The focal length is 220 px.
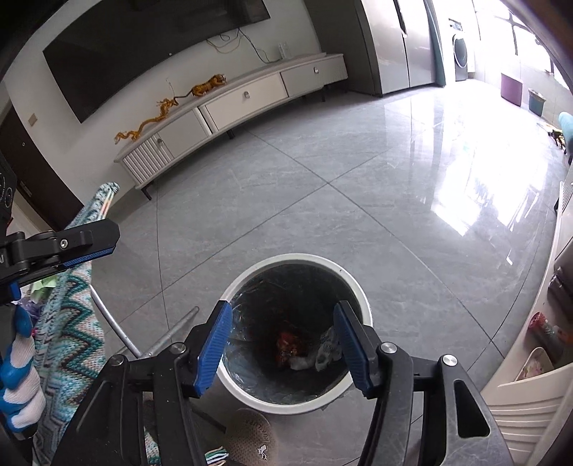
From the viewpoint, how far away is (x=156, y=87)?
3.429 ft

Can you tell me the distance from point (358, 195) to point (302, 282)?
1.677ft

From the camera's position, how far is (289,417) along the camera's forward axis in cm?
42.2

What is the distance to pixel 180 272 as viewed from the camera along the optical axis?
0.82m

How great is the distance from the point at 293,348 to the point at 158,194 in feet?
4.54

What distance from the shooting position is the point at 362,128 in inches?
41.02

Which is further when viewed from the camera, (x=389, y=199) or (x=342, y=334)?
(x=389, y=199)

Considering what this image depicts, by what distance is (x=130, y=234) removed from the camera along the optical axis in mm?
1164

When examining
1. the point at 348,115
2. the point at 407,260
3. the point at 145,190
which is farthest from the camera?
the point at 145,190

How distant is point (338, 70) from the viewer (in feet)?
4.17

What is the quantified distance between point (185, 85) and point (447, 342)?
1.95 metres

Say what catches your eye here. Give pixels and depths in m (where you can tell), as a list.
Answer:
- TV cabinet (244,100): 1.205 m
- zigzag crocheted blanket (72,340)
- red wrapper (287,344): 0.442 m
- slipper (251,437): 0.363 m

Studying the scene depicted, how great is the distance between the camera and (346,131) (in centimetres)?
106.6

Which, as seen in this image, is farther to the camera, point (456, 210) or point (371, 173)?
point (371, 173)

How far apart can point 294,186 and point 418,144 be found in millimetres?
670

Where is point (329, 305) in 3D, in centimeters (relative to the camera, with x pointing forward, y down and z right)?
(39.6, 10.3, 8.6)

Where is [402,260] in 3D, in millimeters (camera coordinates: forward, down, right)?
(569, 30, 345)

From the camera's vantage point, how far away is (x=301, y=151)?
105.4cm
